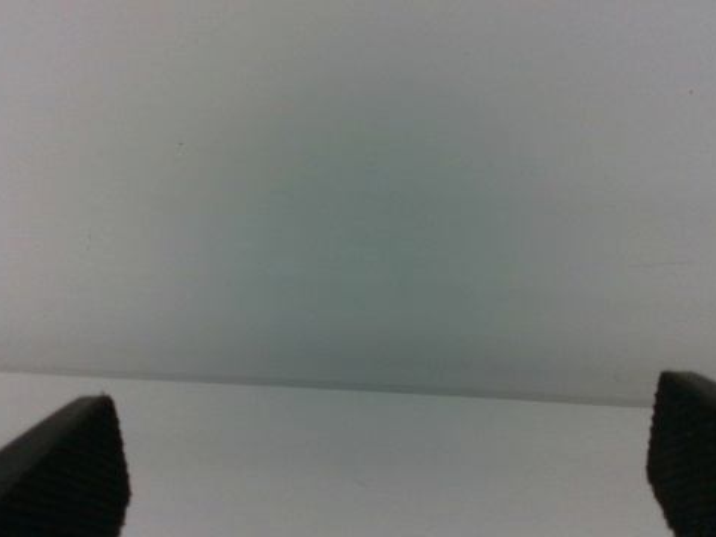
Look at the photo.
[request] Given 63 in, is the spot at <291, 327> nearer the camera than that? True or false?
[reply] true
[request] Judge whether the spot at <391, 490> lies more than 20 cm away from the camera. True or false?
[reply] true
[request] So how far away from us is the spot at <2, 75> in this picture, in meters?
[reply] Depth: 0.627 m.
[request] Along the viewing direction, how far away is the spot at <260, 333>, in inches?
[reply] 27.6 in from the camera.
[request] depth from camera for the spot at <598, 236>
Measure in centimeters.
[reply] Roughly 66.1 cm.
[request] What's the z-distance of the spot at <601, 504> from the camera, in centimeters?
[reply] It's about 49.4 cm away.
